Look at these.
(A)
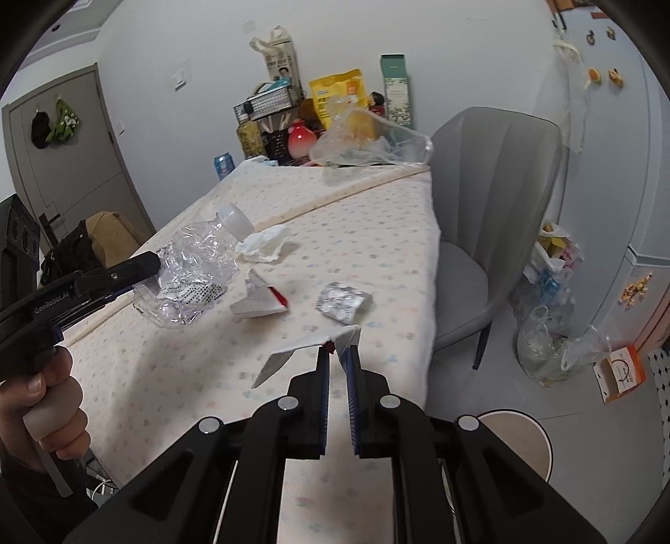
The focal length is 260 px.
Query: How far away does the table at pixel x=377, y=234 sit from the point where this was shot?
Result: About 34.4 cm.
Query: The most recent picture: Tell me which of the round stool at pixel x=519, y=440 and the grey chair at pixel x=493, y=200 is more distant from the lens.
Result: Looks like the grey chair.
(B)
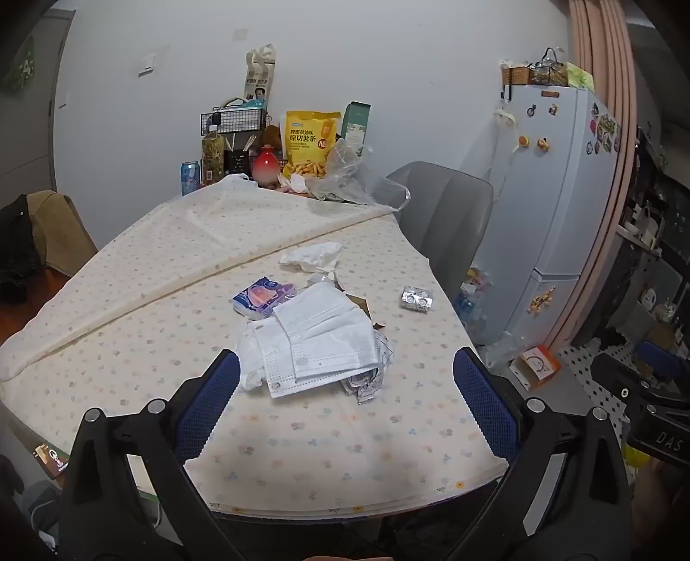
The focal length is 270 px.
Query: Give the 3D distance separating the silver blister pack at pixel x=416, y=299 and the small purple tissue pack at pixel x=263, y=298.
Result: Looks like 20.2 cm.
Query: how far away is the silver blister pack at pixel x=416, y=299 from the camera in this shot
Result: Approximately 35.4 cm.
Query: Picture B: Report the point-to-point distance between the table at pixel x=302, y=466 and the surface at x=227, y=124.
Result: The distance is about 108.7 cm.
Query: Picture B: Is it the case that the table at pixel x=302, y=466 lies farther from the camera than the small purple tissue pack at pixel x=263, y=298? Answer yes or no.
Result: no
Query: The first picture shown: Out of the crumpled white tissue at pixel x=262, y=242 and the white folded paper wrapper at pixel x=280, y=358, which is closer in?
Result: Going with the white folded paper wrapper.
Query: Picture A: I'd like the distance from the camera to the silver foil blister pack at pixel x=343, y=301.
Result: Close to 22.7 cm.
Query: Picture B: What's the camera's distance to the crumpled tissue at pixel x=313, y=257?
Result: About 39.9 cm from the camera.
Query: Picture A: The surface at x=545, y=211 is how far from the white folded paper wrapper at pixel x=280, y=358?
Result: 55.6 cm
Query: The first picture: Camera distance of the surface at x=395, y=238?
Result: That's 32.9 cm.
